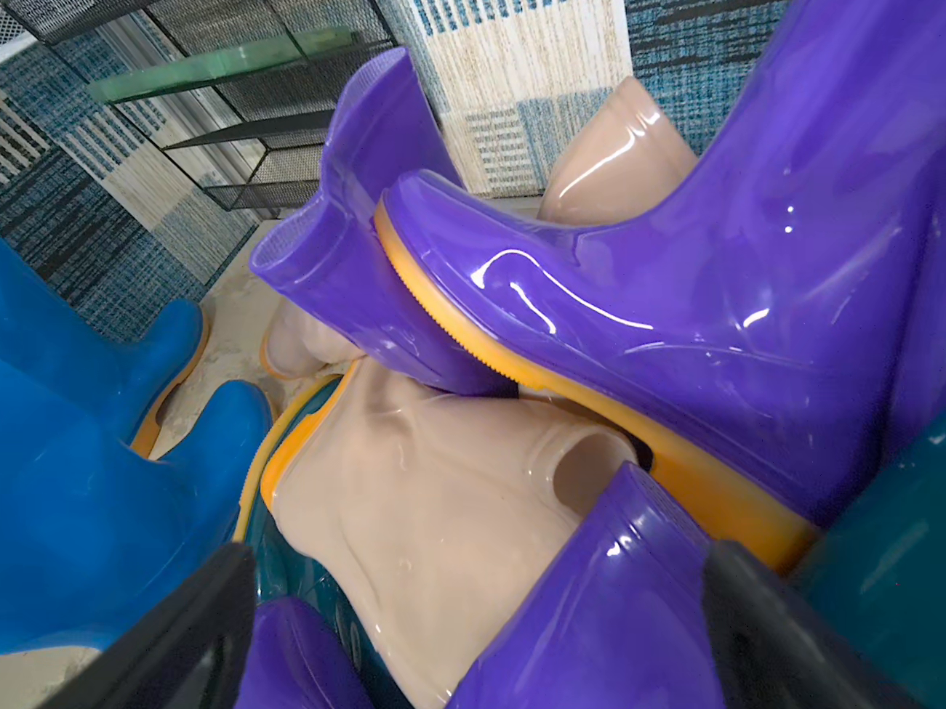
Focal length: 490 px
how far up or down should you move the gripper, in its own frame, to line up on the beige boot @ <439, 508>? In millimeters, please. The gripper should go 139 millimeters down.
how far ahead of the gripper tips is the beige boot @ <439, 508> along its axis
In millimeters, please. The beige boot @ <439, 508> is 139 millimeters ahead.
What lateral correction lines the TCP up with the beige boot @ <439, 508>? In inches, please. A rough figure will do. Roughly 1 inch to the left.
